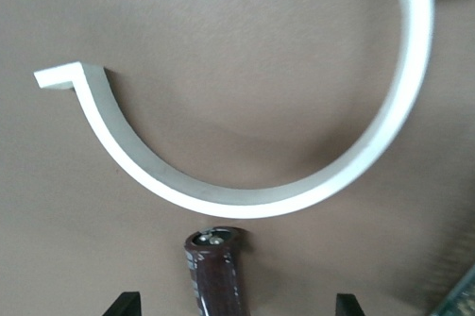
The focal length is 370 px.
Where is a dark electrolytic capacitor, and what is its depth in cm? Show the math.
Pixel: (212, 249)
Edge pixels: (194, 293), (242, 283)
Size in the image = sqrt((242 - 194)^2 + (293 - 283)^2) = 49 px
Physical size: about 2.7 cm
Depth = focal length * physical size / size in the image = 370 * 2.7 / 49 = 20.4 cm
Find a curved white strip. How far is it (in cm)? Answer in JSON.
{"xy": [180, 189], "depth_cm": 18.5}
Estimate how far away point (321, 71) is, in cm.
17.6
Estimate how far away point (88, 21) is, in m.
0.187
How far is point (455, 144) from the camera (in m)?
0.176
